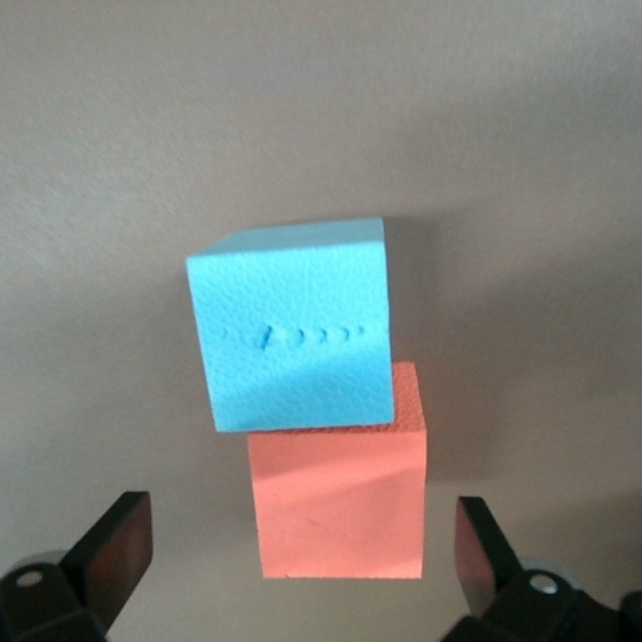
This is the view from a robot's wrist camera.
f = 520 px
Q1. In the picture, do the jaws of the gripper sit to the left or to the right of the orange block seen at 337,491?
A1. Left.

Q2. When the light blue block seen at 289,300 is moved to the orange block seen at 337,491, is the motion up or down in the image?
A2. Down.

